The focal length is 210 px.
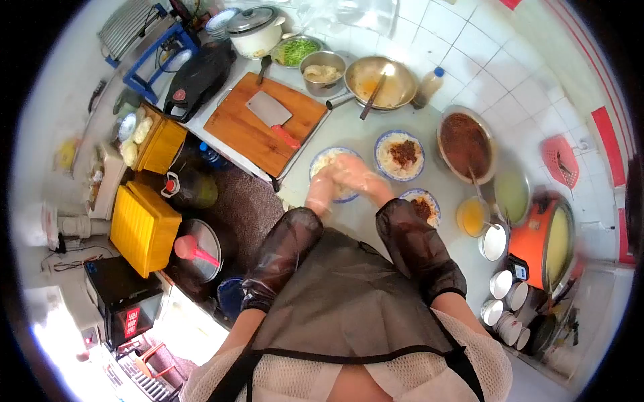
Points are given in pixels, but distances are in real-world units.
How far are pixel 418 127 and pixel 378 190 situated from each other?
16.25 inches

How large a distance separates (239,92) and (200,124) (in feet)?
0.641

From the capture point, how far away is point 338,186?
0.475m

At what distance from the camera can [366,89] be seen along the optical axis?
2.053ft

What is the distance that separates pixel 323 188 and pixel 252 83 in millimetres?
543

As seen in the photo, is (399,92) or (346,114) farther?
(346,114)

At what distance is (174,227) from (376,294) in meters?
1.093

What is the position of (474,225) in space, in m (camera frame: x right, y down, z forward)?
(0.524, 0.072, 0.600)

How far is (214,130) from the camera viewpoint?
2.112 feet

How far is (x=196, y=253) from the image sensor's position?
3.419 feet

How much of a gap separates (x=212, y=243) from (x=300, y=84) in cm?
96.5

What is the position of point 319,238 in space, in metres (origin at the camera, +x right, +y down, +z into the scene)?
(-0.020, 0.070, 0.437)

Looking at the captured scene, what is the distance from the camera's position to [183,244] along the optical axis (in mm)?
1020

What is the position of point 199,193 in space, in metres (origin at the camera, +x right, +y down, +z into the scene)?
(-0.858, -0.082, 1.184)

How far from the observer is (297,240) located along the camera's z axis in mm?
402

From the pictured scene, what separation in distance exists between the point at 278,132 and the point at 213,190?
3.154 ft

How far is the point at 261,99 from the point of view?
1.302 meters

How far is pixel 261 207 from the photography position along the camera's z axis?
137.6cm

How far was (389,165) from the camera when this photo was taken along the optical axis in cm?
60.1
